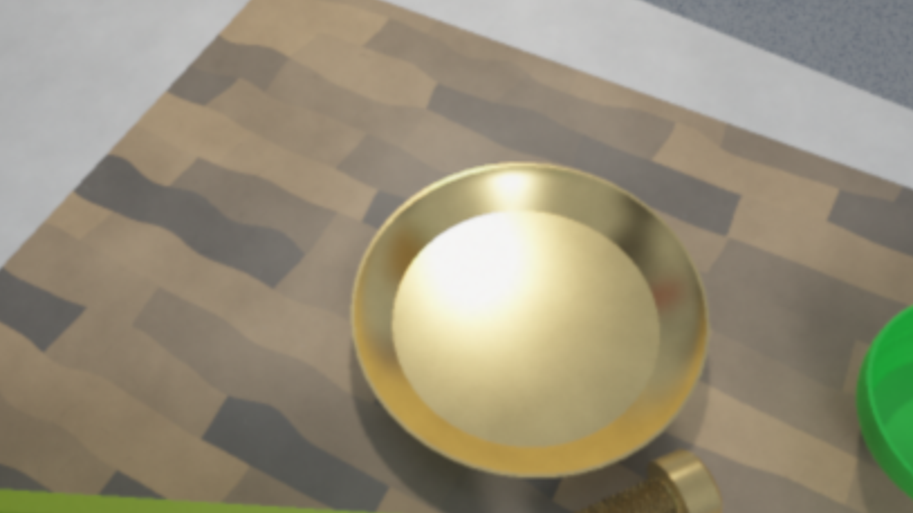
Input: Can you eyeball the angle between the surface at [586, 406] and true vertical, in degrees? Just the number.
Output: 90
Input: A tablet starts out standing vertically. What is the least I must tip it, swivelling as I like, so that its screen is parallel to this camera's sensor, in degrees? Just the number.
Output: 58
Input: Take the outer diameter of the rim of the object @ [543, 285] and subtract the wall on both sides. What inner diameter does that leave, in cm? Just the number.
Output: 15.7
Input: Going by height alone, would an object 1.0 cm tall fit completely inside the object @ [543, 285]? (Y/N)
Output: Y
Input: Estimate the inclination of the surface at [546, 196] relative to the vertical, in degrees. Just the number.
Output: 48
